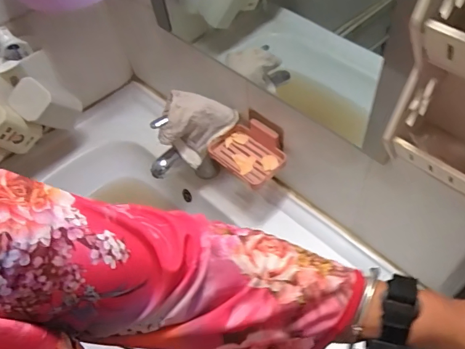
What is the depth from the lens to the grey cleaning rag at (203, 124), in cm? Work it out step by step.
Opposite edges: (236, 110), (191, 167)
True size across the line of sight ≈ 13.0 cm
Apparent size = √((236 − 191)² + (167 − 110)²) = 73 px
Focal length ≈ 410 px
Distance from the camera = focal length × true size ÷ apparent size = 410 × 13.0 ÷ 73 = 73.0 cm
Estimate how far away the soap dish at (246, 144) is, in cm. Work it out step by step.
Opposite edges: (217, 137), (272, 177)
True size across the line of sight ≈ 12.1 cm
Apparent size = √((272 − 217)² + (177 − 137)²) = 68 px
Distance from the camera = focal length × true size ÷ apparent size = 410 × 12.1 ÷ 68 = 73.0 cm
